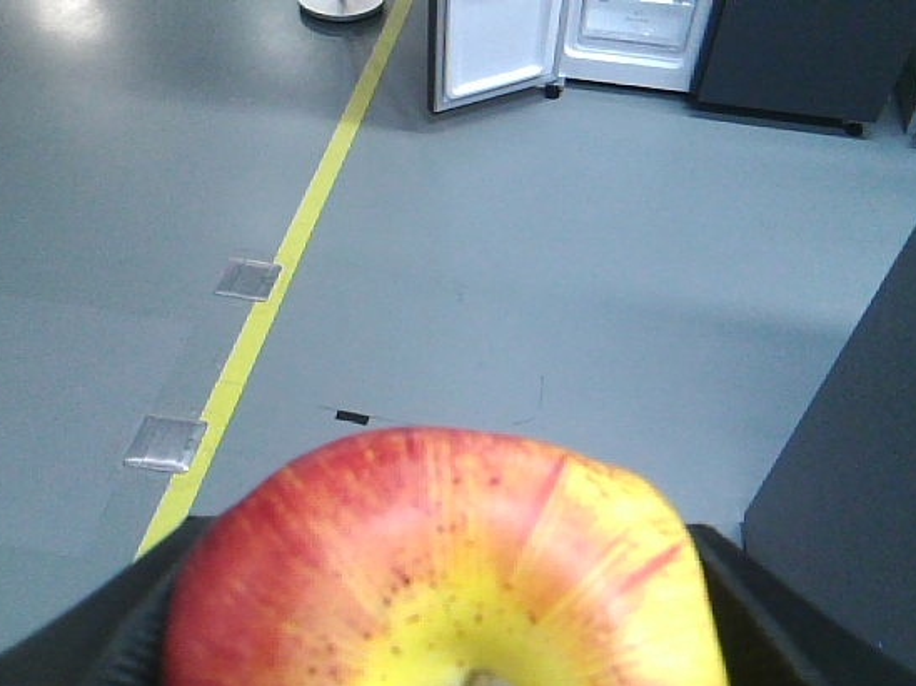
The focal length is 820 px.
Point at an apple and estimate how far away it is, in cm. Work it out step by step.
Location: (434, 613)
Edges: (171, 614), (711, 614)
Span in the image = 711 − 171 = 540 px
Real span ≈ 6.2 cm
Depth = focal length × real span / span in the image = 820 × 6.2 / 540 = 9.4 cm
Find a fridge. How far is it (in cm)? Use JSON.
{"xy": [494, 49], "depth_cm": 210.7}
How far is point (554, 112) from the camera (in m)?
2.26
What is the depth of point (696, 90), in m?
2.25
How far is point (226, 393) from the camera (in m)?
1.59
